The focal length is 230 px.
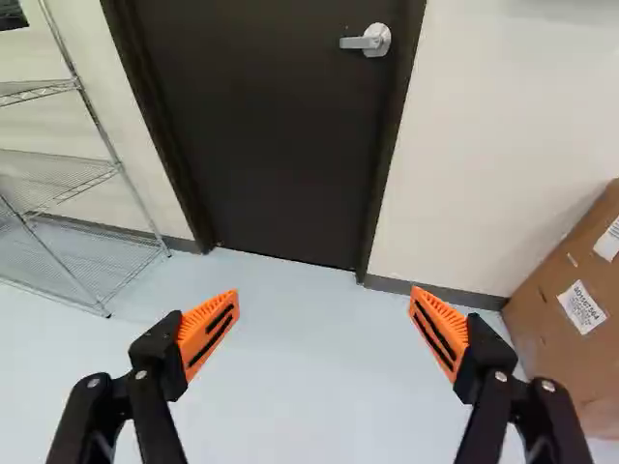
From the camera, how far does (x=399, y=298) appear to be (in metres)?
1.126

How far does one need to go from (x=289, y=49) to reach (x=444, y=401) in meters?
1.282

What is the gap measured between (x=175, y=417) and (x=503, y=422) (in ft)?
3.262

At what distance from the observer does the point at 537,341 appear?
0.848m

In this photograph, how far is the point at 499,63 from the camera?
606 mm

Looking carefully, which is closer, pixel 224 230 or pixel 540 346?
pixel 540 346

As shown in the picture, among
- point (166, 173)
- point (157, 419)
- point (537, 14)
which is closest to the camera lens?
point (157, 419)

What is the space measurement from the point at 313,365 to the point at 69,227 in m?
1.814

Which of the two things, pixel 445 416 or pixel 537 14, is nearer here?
pixel 537 14

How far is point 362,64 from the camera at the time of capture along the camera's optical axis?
0.697m

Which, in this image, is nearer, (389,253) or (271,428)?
(271,428)

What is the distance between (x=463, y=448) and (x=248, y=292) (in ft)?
3.736

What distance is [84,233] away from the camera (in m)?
1.439

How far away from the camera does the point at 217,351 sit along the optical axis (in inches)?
36.02

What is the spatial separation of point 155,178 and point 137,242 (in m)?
0.506

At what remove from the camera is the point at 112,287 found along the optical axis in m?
1.131

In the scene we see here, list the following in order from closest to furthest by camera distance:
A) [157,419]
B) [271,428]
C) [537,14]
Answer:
[157,419]
[537,14]
[271,428]

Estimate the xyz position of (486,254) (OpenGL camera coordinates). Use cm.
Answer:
(70.0, -5.7, -95.3)

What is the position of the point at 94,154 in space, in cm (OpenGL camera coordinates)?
(-110.5, 42.9, -111.8)

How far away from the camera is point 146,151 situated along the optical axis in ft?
3.382

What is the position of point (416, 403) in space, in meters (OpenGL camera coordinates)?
(0.342, -0.567, -0.798)

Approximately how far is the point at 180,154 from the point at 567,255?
156.8 centimetres

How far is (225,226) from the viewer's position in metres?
1.264
